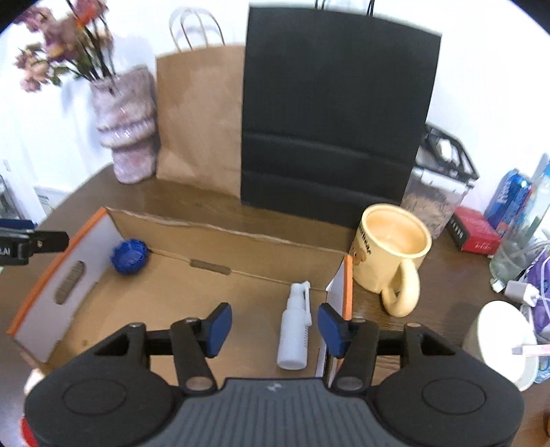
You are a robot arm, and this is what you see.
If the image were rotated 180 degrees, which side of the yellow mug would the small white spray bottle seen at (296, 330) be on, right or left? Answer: right
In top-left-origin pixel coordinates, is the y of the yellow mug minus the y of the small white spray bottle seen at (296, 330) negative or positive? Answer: negative
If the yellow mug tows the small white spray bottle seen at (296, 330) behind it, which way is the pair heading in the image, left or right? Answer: right
